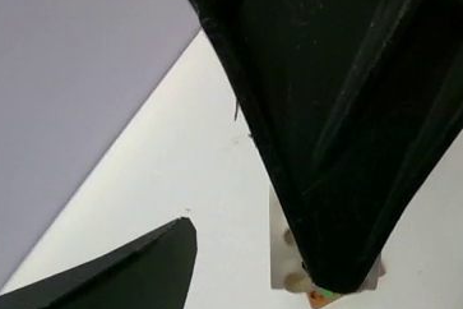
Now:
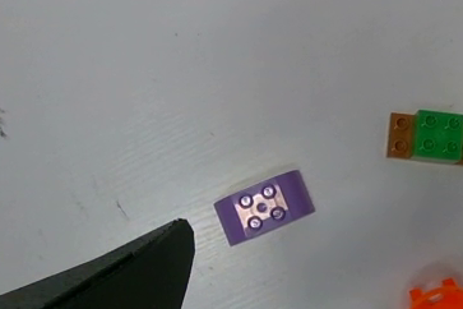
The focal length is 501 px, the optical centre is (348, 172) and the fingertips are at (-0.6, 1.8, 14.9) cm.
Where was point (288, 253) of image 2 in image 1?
out of view
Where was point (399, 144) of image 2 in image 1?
[315, 295]
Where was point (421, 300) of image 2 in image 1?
out of view
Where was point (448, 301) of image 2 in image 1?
out of view
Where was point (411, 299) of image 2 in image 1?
out of view
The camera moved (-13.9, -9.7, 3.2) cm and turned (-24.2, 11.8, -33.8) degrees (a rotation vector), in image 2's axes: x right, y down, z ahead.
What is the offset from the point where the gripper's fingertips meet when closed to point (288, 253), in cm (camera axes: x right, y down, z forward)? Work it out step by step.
In image 1: out of view, so can't triangulate
Estimated depth: about 34.8 cm
Right of the camera = (x - centre x) * depth / focal length = (288 - 348) * 34.8 / 501 = -4.2 cm
Down from the camera = (y - centre y) * depth / focal length = (253 - 172) * 34.8 / 501 = 5.6 cm
From the fingertips = (right, down, depth) - fingertips = (-4.2, 5.6, 34.8) - (-0.6, 1.8, 14.9) = (-3.6, 3.8, 19.9) cm
Between the fingers? no
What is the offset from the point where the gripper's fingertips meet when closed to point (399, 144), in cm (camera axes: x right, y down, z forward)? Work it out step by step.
In image 1: (315, 295)
Lens distortion: small
Corrected for the turn = (315, 295) rotated by (24.2, -11.8, 33.8) degrees = (210, 20)
Disparity in x = 210 - 399 = -189 px
Pixels from centre = 210 - 348 = -138 px
Depth = (focal length * move right - pixels from centre * move ahead) / disparity = (501 * (-13.9) - (-138) * 3.2) / (-189) = (-6963.9 - (-441.6)) / (-189) = -6522.3 / (-189) = 34.5 cm
Right of the camera = (x - centre x) * depth / focal length = (399 - 348) * 34.5 / 501 = 3.5 cm
Down from the camera = (y - centre y) * depth / focal length = (144 - 172) * 34.5 / 501 = -1.9 cm
From the fingertips = (right, down, depth) - fingertips = (3.5, -1.9, 34.5) - (-0.6, 1.8, 14.9) = (4.1, -3.7, 19.6) cm
Between the fingers? no
